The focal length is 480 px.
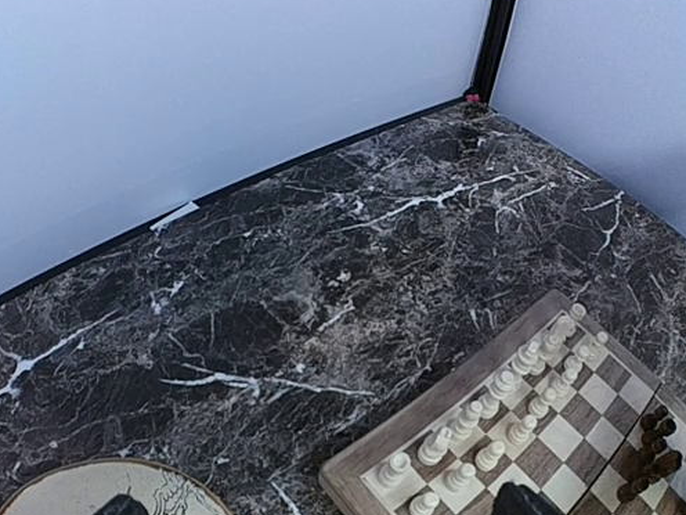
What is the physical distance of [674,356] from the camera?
41.8 centimetres

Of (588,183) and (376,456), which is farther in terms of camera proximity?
(588,183)

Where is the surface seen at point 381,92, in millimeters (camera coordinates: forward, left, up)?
(658, -57, 238)

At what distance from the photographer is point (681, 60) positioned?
52.6 centimetres

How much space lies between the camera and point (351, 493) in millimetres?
287

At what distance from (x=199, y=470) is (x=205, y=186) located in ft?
1.112

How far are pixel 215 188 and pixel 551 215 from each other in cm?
41.7

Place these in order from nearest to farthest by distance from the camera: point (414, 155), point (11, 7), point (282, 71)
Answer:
point (11, 7), point (282, 71), point (414, 155)

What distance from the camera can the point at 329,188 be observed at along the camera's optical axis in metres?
0.546

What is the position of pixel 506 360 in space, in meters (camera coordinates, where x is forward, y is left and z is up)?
(0.372, -0.137, -0.084)

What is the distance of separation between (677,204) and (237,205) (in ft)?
2.148

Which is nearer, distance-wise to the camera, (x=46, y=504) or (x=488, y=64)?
(x=46, y=504)

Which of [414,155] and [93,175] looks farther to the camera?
[414,155]

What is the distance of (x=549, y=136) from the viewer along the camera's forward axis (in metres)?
0.768

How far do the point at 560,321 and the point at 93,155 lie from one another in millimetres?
453

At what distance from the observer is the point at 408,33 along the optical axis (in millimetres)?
622

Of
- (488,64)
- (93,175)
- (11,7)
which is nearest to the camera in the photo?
(11,7)

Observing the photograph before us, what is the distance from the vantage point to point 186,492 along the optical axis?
0.904ft

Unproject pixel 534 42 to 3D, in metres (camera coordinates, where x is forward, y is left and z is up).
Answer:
(0.707, -0.328, 0.363)

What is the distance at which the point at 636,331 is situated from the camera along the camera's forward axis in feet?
1.439

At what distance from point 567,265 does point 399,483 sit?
330 millimetres

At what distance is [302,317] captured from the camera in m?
0.414

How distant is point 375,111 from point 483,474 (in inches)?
20.62
